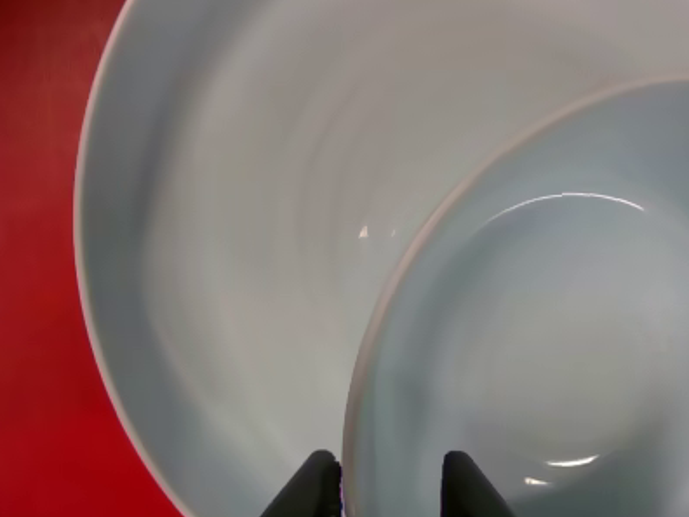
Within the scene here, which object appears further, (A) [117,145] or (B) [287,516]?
(A) [117,145]

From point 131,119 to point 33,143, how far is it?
0.024 meters

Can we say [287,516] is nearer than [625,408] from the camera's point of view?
Yes

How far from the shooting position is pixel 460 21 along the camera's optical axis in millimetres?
131

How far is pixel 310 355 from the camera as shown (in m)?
0.134

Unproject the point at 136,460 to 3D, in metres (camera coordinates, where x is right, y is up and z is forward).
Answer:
(-0.047, -0.046, 0.132)

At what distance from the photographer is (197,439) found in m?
0.125

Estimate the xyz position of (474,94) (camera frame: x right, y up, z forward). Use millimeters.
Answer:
(31, 38, 131)

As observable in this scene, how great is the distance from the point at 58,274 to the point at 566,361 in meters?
0.116

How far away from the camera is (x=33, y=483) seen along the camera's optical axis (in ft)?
0.428

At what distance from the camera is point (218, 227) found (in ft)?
0.426

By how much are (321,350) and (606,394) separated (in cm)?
6.8

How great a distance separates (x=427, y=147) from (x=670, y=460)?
3.65 inches

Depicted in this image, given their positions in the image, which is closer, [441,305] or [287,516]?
[287,516]

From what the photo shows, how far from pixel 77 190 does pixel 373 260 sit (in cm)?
6.4

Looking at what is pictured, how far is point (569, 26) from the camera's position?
132 mm

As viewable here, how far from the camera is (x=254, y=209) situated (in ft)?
0.428

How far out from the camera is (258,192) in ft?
0.428

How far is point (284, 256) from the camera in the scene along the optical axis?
132mm

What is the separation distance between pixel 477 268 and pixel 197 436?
72 millimetres

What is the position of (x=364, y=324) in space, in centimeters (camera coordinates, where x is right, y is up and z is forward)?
(0.5, -1.6, 13.4)
